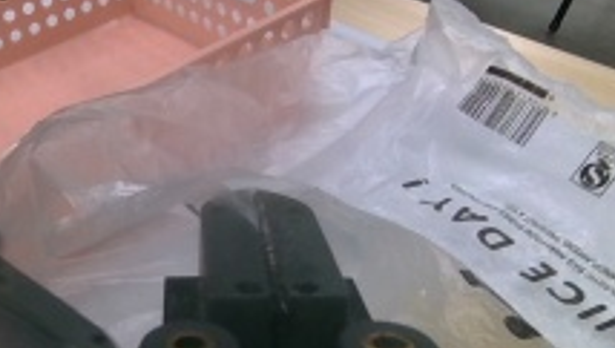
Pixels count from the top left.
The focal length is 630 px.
Could you estimate how far the surface at x=1, y=10 is from the camera? No need to be exact. Tell me briefly.
Answer:
Estimated at 16 inches.
What depth would a depth sensor at the camera report for the surface at x=93, y=33? No need to be exact. Tell me briefly.
Answer:
It's about 18 inches away.
How far away does the surface at x=357, y=320 sit from the point where this was shot? No need to be exact. Tell me briefly.
Answer:
Somewhere near 3 inches.
Depth reading at the surface at x=406, y=24? No need to be exact. Tell me briefly.
Answer:
Looks like 20 inches.
How far away does the surface at x=182, y=309 sit from the point where this was shot? No need to be exact. Tell me briefly.
Answer:
Approximately 3 inches.
Depth to the surface at x=260, y=271, please. No need to be exact. Tell me briefly.
Answer:
It's 3 inches away.
